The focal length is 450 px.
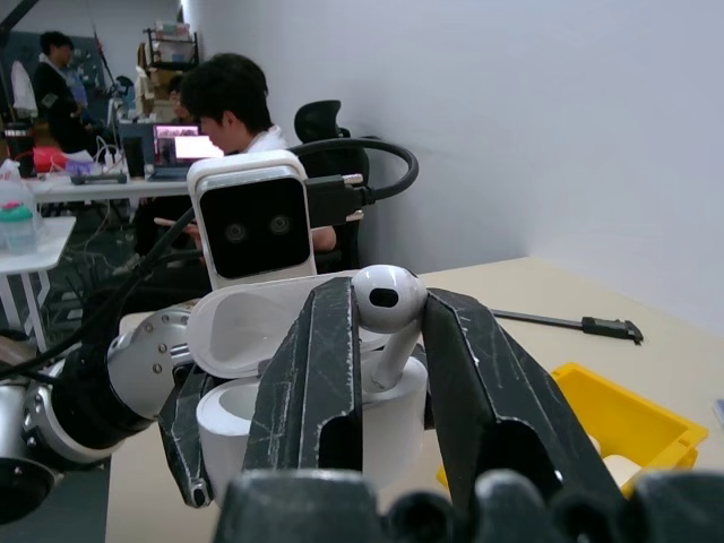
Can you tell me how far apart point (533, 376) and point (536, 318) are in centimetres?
64.4

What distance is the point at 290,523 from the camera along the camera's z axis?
0.142 ft

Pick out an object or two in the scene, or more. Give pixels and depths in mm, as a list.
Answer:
- earbud (387,299): 93 mm

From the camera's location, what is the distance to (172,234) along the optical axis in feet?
0.767

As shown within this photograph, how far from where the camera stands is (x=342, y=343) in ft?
0.225

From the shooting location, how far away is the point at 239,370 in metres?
0.143

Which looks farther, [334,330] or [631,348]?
[631,348]

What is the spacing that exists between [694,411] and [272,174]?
0.531m

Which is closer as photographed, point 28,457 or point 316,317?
point 316,317

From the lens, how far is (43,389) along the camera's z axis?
0.847ft

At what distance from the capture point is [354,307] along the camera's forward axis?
86 mm

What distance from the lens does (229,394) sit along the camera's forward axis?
126 millimetres

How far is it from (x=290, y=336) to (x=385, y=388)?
0.155ft

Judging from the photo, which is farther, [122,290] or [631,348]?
[631,348]

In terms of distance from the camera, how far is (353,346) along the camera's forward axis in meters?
0.068

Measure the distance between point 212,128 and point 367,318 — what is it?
121.6 centimetres

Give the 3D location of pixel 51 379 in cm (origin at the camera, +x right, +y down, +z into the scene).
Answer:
(-17.7, 6.5, 25.9)

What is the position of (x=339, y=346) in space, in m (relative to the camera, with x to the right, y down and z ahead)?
(-0.002, 0.012, 0.068)
